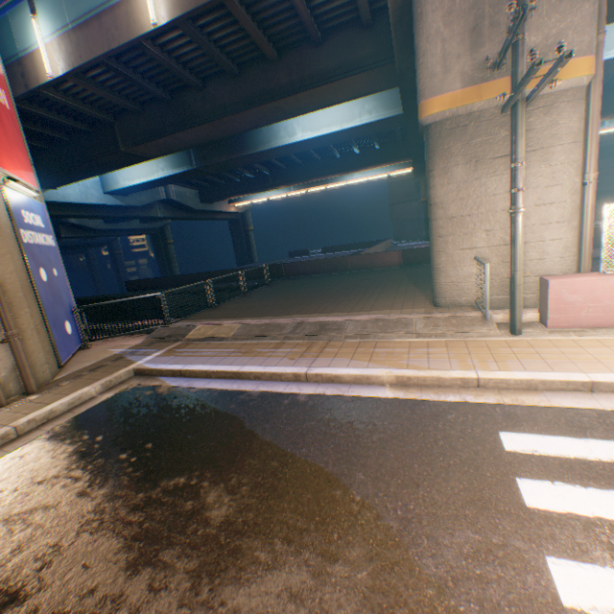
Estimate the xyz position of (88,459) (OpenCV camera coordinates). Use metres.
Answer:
(-3.11, 2.17, 4.37)

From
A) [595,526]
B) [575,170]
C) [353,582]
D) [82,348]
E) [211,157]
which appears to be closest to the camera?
[353,582]

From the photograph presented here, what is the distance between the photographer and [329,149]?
25156 mm

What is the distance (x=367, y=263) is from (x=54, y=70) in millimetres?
15470

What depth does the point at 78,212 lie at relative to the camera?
2278 cm

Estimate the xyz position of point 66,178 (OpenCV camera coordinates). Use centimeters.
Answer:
(-1438, -767, 1838)

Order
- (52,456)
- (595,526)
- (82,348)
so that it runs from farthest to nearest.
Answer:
(82,348), (52,456), (595,526)

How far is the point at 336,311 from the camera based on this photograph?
923 cm

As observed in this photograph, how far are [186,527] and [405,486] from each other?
2.24m

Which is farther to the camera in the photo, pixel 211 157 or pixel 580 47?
pixel 211 157

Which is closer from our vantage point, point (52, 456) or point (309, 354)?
point (52, 456)

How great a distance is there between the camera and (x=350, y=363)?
19.2 feet

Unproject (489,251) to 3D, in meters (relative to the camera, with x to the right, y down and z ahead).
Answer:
(4.39, -1.32, 7.37)

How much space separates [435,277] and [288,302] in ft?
17.8

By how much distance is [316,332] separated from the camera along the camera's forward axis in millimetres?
7727

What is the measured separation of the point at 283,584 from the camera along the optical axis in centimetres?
242

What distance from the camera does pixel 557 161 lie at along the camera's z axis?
653cm

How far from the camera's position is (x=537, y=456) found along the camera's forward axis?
10.9 feet

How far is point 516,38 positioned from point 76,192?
84.2 feet

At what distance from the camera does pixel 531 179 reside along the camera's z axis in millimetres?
6762

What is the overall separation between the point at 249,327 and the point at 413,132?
1400 cm

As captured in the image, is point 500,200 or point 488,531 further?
point 500,200

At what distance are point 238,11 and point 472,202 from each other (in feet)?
29.5
